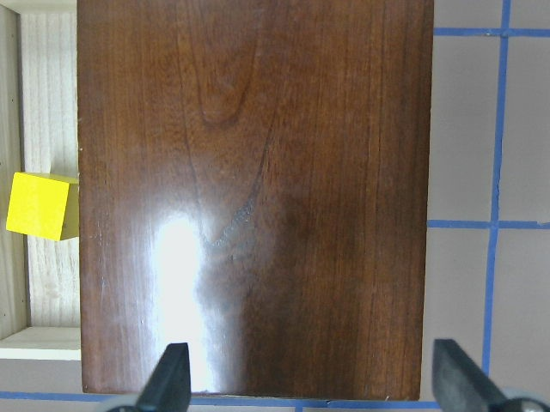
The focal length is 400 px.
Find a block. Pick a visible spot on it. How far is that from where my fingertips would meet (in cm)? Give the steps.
Where the fingertips would meet: at (308, 350), depth ≈ 16.0 cm
Block: at (43, 210), depth ≈ 33.2 cm
Forward = object depth − fingertip depth = 33.2 − 16.0 = 17.2 cm
Right of the fingertips ≈ -20.8 cm
Down from the fingertips ≈ -5.5 cm
Straight-line distance = √(forward² + right² + down²) = √(17.2² + (-20.8)² + (-5.5)²) = 27.5 cm
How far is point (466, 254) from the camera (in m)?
0.510
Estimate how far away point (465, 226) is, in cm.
50.8
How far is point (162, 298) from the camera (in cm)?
29.9
